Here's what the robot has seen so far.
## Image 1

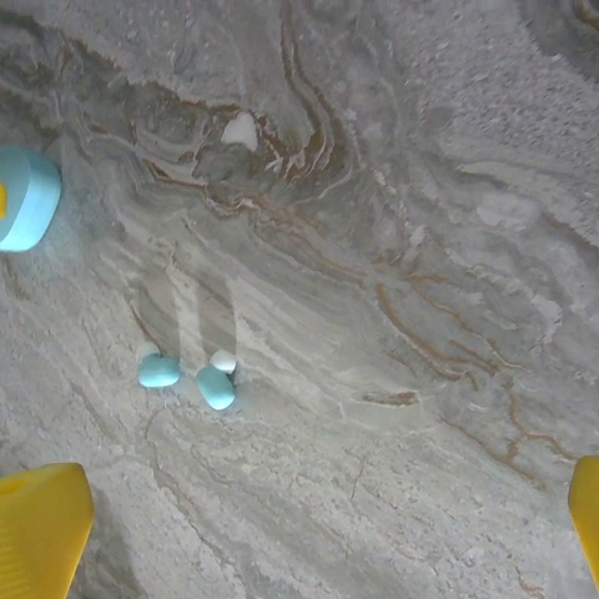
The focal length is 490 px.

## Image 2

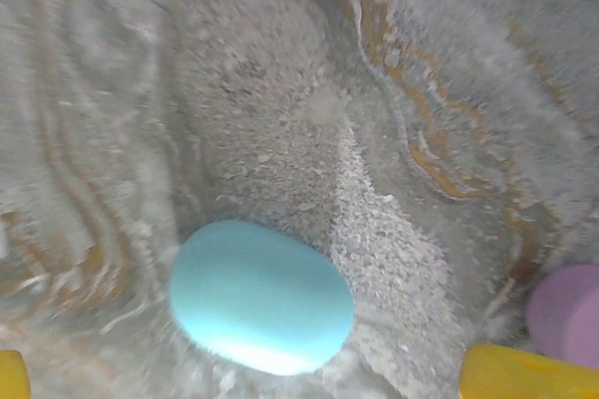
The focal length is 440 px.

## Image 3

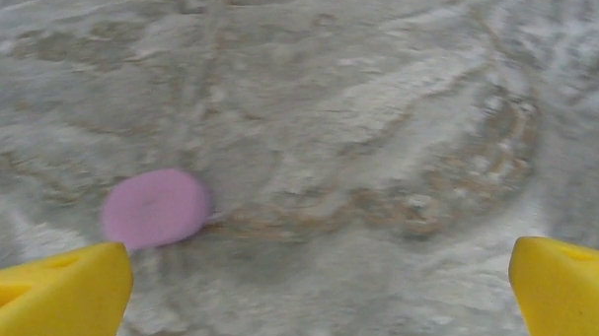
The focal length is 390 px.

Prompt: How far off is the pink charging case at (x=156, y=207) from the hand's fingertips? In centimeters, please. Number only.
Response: 15.0

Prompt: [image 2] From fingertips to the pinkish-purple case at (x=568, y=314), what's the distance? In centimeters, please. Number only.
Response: 11.8

